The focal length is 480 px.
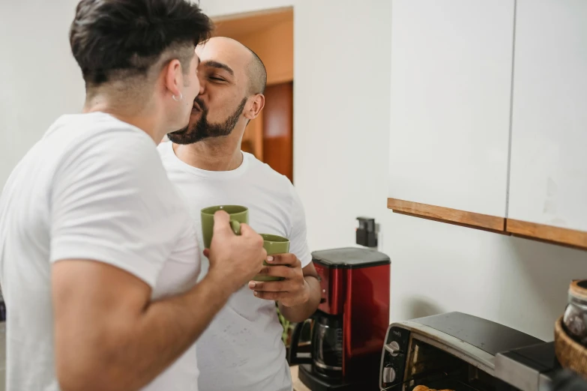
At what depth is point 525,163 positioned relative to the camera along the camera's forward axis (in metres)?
0.93

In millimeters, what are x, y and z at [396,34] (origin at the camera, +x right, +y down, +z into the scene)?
(266, -414, 1233)

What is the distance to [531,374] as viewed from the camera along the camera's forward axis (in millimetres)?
764

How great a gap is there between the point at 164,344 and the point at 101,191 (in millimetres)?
210

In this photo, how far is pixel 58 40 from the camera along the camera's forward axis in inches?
97.7

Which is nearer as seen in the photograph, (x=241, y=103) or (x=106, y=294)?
(x=106, y=294)

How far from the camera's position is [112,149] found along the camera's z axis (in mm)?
619

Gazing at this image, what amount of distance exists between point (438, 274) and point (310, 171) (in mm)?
752

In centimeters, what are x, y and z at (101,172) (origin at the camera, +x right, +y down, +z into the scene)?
(-24, -3, 60)

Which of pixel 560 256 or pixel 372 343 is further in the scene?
pixel 372 343

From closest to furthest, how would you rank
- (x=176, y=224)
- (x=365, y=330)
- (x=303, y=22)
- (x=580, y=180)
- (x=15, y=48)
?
(x=176, y=224), (x=580, y=180), (x=365, y=330), (x=303, y=22), (x=15, y=48)

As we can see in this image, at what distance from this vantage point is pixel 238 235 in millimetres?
787

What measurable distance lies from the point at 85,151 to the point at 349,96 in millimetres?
1340

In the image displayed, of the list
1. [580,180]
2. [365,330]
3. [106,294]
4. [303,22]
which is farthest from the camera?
[303,22]

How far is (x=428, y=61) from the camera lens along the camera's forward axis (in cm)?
114

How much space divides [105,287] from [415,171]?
836 mm

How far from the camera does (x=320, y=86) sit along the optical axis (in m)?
1.97

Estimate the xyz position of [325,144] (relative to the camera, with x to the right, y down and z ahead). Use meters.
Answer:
(0.13, -0.21, 1.97)

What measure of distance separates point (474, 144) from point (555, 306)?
493 mm

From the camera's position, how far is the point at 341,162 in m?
1.89

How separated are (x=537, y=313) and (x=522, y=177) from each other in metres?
0.49

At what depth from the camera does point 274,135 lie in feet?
12.5

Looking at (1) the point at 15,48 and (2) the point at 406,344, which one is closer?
(2) the point at 406,344
